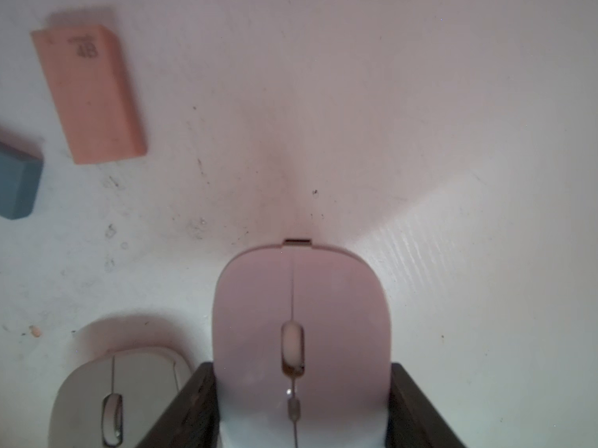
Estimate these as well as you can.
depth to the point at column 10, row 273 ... 13 centimeters.
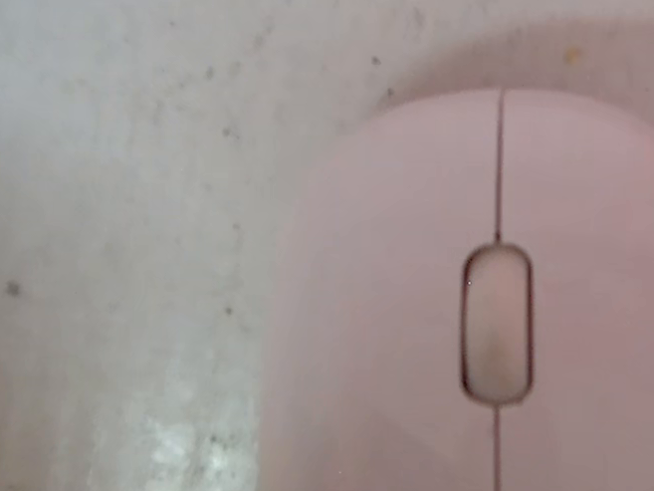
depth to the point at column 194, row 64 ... 10 centimeters.
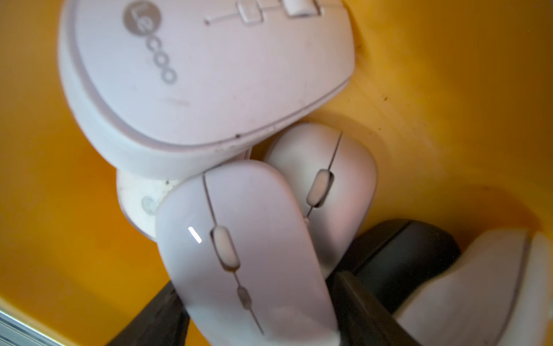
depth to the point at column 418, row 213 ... 11 centimeters.
